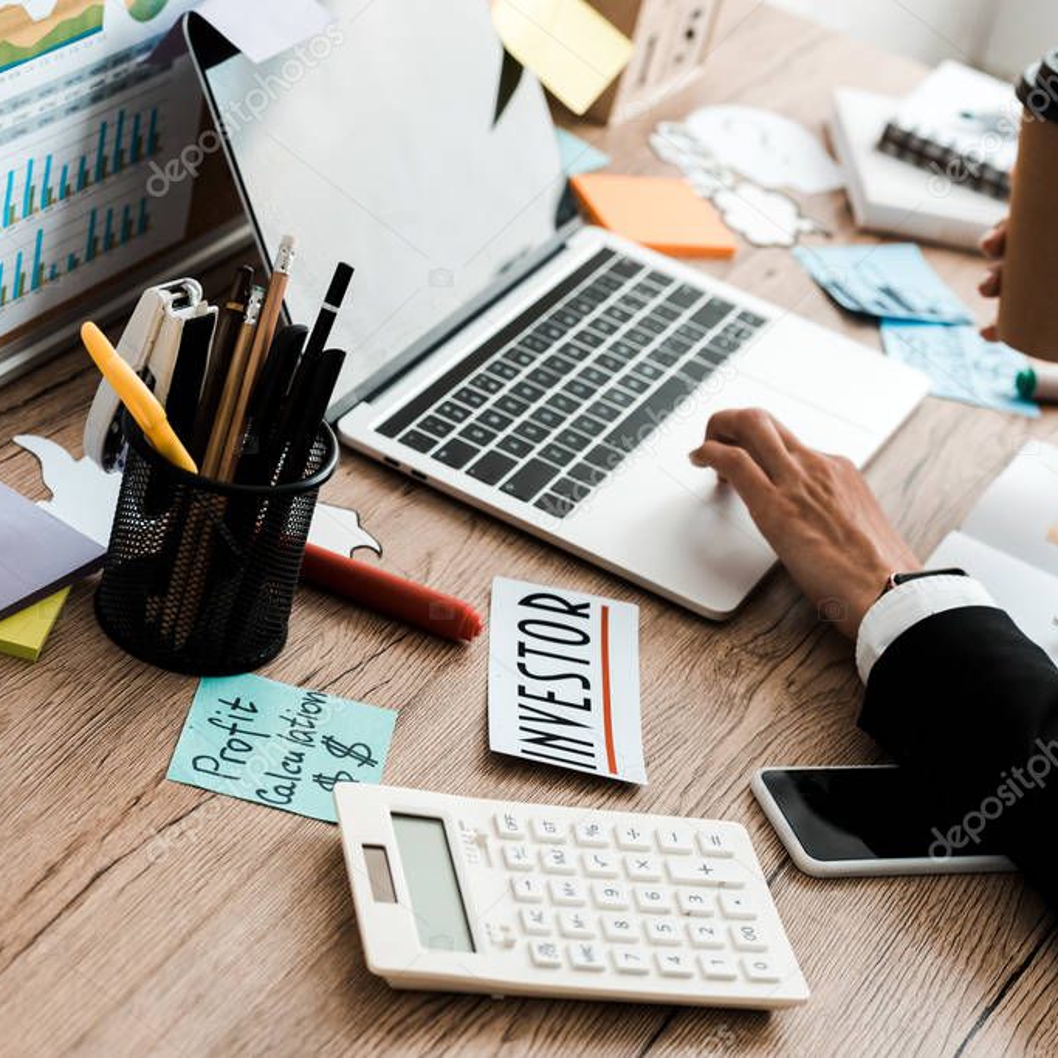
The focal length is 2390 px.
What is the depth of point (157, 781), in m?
0.93
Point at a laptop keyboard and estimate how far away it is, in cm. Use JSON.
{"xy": [573, 383], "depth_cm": 118.4}
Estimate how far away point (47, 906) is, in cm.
87.6
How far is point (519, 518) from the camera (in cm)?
109.0
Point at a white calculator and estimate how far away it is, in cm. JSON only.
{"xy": [561, 902], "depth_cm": 90.5}
